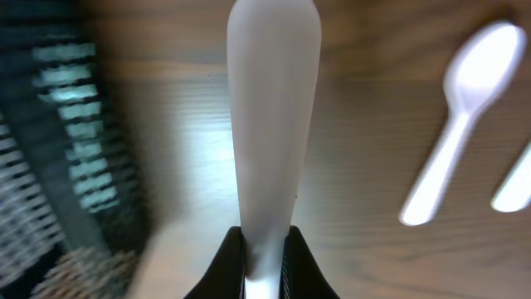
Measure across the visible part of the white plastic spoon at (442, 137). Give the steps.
True size ≈ 15.3 cm
Opposite edges: (401, 211), (508, 22)
Size in pixels = √((508 - 401)² + (211 - 22)²) = 217 px
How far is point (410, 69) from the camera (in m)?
0.183
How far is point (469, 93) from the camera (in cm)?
17.8
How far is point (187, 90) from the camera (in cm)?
20.9
